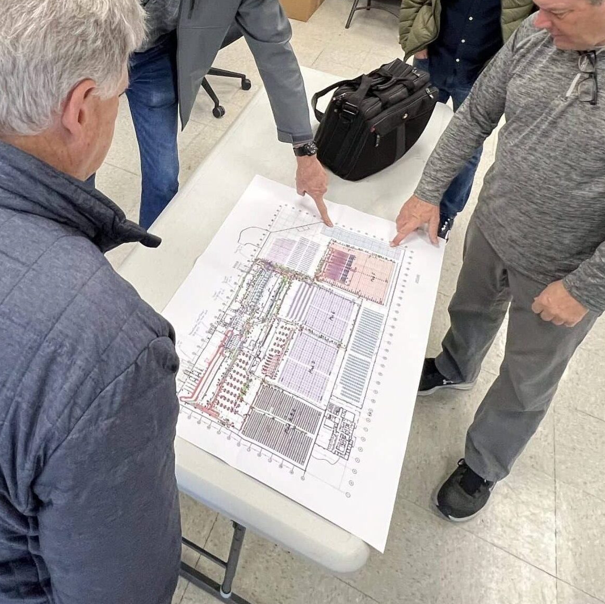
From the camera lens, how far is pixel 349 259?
3.45 ft

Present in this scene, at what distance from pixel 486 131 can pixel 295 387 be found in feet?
2.54

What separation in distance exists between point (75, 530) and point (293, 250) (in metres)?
0.66

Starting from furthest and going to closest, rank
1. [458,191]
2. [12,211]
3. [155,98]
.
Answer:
[458,191], [155,98], [12,211]

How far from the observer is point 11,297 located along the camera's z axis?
17.0 inches

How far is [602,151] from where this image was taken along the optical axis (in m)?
0.89

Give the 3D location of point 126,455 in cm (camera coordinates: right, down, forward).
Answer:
(-18, 15, 51)

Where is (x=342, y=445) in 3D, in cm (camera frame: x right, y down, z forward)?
(6, 22, 78)

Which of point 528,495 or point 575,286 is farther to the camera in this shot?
point 528,495

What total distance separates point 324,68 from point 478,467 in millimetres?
2673

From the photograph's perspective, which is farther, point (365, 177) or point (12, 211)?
point (365, 177)

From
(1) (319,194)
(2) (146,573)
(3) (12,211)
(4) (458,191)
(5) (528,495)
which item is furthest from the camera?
(4) (458,191)

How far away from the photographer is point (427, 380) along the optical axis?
1723mm

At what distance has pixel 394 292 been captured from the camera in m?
1.00

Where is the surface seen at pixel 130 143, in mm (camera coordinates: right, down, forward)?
(-838, -774, 2443)

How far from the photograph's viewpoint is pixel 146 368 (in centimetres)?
48

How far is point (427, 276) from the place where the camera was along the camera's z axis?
1.05m

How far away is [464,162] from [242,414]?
2.62ft

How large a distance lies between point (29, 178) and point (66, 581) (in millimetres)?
471

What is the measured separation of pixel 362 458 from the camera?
77cm

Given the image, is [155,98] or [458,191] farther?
[458,191]

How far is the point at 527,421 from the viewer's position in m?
1.28

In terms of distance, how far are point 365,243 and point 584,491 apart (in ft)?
3.82
